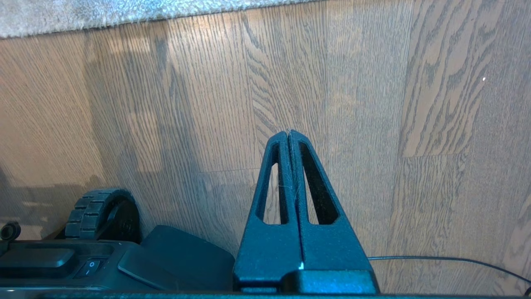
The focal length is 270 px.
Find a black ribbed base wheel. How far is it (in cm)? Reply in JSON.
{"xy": [104, 219], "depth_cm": 45.0}
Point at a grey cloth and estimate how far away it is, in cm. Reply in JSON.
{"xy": [30, 17], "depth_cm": 39.9}
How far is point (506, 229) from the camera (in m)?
0.538
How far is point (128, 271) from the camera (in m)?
0.333
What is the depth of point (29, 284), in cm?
31.6
